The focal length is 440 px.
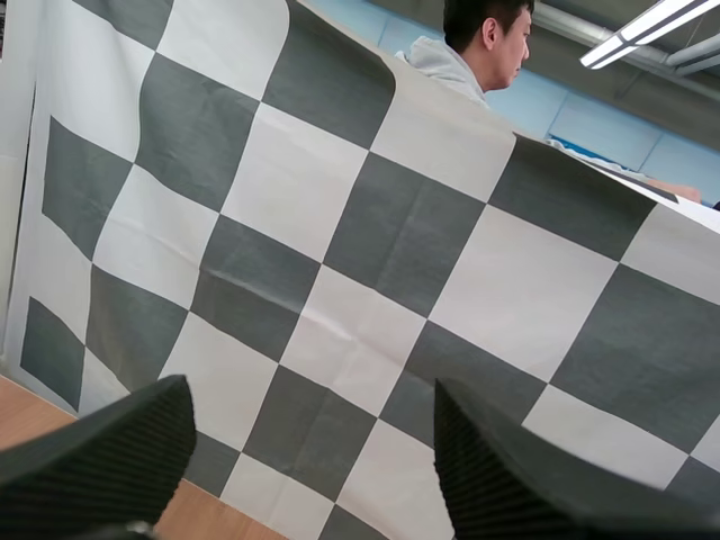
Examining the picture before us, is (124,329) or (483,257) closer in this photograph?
(483,257)

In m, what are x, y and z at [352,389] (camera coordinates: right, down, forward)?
(-0.014, 0.156, 0.590)

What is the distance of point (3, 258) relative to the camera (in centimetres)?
72.0

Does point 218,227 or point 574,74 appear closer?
point 218,227

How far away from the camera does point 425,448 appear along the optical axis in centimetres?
56.7

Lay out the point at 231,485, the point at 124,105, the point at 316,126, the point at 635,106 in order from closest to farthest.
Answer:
the point at 316,126 < the point at 124,105 < the point at 231,485 < the point at 635,106

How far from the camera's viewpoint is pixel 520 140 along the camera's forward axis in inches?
19.10

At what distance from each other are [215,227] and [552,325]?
1.466 ft

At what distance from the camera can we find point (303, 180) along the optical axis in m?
0.558

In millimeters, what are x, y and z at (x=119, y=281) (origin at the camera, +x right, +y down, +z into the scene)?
(-358, 11, 638)

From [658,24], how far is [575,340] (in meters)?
3.021

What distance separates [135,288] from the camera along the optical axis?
634 mm

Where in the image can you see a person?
(471, 46)

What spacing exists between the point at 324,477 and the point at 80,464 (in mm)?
602

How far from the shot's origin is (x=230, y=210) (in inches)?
23.12

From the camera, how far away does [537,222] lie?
49.3 centimetres

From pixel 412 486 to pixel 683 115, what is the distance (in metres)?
4.049

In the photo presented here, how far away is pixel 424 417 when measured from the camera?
0.563 metres
